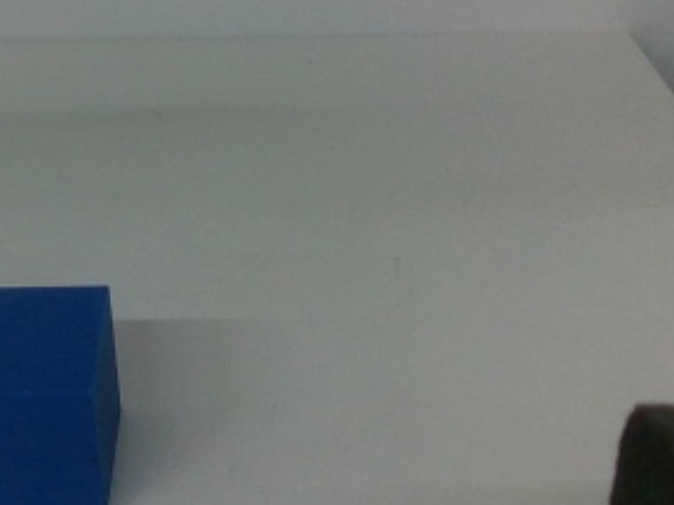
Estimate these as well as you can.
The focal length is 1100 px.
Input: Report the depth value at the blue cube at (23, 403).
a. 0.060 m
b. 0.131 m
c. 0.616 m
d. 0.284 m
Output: d
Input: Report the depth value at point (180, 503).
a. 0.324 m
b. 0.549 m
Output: a
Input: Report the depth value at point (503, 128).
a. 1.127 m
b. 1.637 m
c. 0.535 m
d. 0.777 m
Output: c
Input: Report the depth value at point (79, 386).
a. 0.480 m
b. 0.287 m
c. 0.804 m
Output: b
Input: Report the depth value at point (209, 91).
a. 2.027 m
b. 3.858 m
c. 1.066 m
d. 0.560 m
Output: d
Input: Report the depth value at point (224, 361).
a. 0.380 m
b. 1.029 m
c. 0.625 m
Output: a
